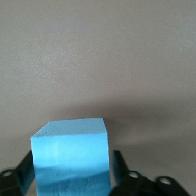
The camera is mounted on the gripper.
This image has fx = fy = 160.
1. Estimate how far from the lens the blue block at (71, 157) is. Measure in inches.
4.4 inches
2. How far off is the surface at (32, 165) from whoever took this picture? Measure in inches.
5.2 inches
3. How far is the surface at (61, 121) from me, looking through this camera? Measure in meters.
0.169 meters
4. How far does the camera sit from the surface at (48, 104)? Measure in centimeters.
17.4 centimeters
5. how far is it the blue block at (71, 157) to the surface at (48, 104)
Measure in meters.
0.080 meters
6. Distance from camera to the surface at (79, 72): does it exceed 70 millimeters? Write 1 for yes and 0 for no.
1
